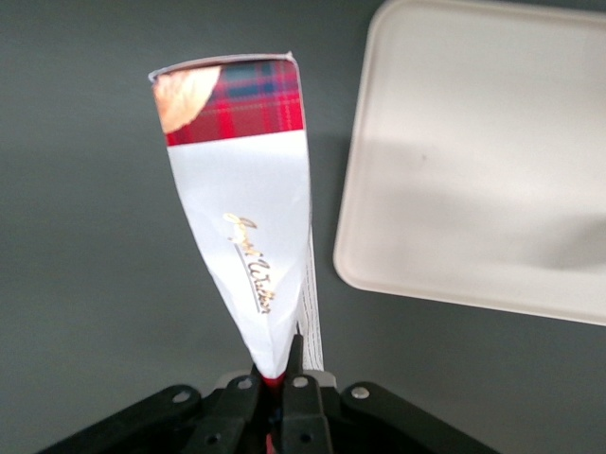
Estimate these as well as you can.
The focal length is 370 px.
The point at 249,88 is 24.2 cm above the table.
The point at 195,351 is 0.0 cm above the table.
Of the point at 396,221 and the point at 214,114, the point at 396,221 is lower.
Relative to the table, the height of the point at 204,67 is 24.4 cm.
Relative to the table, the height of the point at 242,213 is 24.3 cm.
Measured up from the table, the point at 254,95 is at 24.2 cm.
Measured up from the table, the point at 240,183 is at 24.3 cm.
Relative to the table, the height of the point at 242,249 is 24.4 cm.
